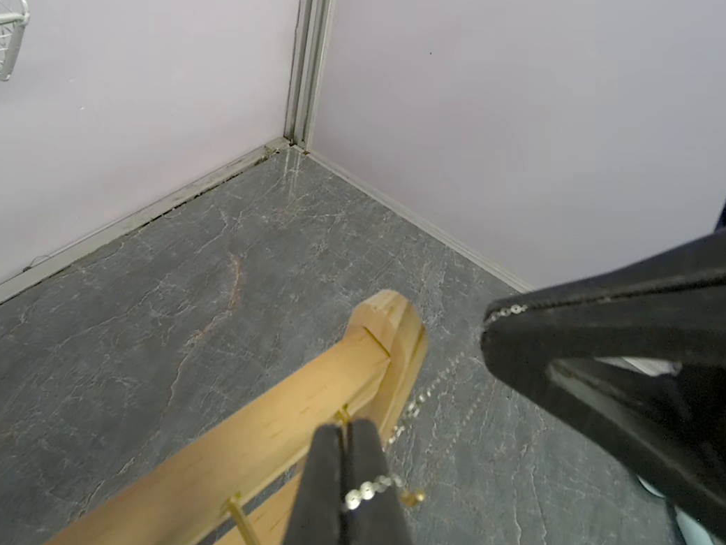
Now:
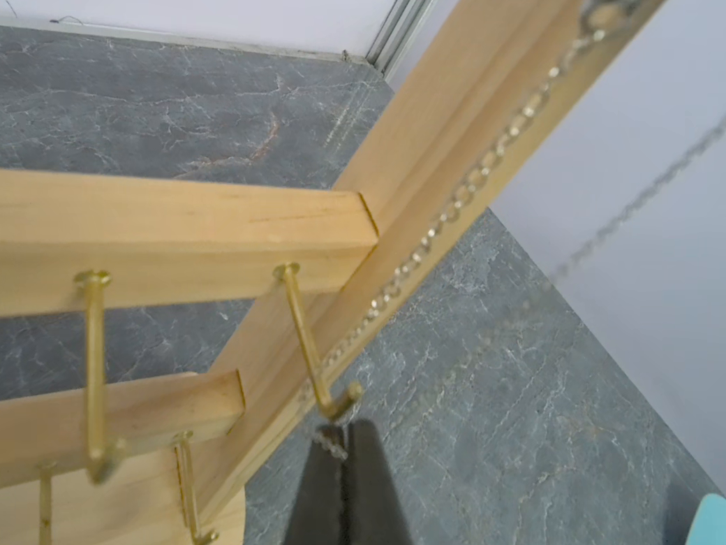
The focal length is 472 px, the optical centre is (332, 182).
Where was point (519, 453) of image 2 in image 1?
[502, 441]
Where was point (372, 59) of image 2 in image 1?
[290, 135]
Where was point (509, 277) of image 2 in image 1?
[458, 290]
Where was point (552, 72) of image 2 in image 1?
moved
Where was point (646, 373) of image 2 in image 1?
hidden
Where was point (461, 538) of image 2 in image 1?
[478, 531]
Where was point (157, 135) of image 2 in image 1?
[152, 332]
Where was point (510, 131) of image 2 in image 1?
moved
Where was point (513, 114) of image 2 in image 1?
moved
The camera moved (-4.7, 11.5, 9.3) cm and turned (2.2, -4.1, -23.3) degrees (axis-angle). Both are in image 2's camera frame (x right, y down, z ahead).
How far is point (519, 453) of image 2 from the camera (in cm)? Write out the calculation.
In image 1: (502, 441)
Lens distortion: small, but non-square pixels can throw off triangulation
Estimated depth ≈ 32.7 cm
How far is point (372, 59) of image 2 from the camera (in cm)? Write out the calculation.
In image 1: (290, 135)
Lens distortion: small, but non-square pixels can throw off triangulation
Estimated depth ≈ 69.9 cm
